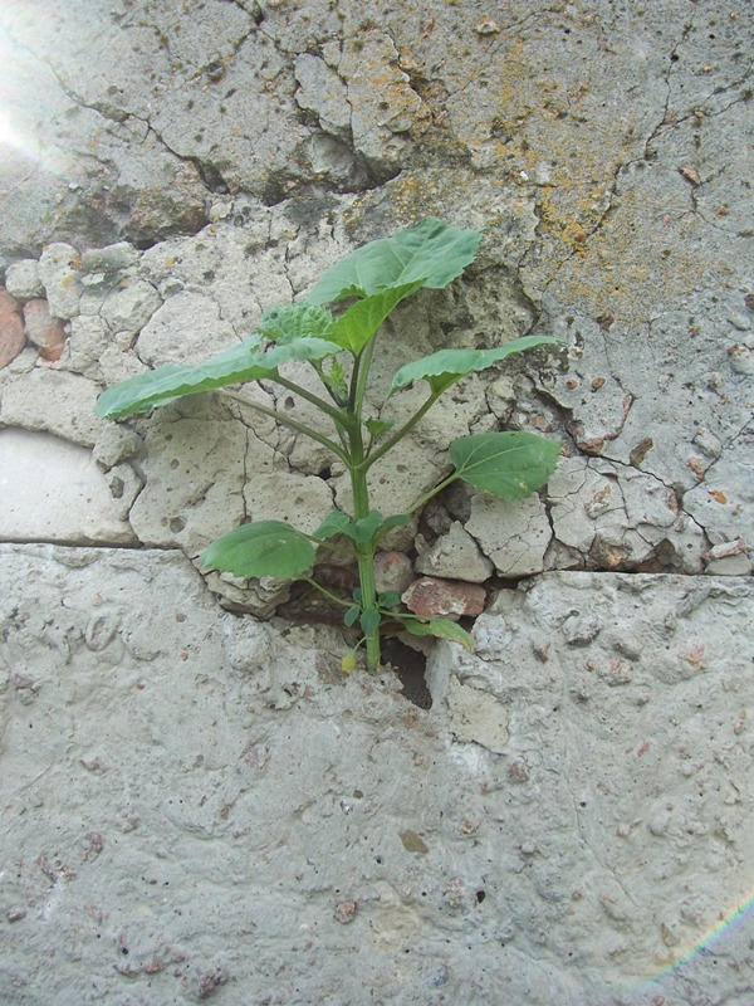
Query: In the actual world, the broad green leaf at [206, 374] is how far from the red brick fragment at [444, 597]?
Result: 244 mm.
Query: Report the point-to-point distance between the plant growing from crack at [349, 421] and the small stone at [456, 557].
Result: 128 mm.
Query: What's the distance from my viewpoint to the green stalk at [363, 496]?
Result: 721 mm.
Query: What distance is there between the green stalk at [363, 496] and the small lower leaf at [260, 551]?
Result: 87 mm.
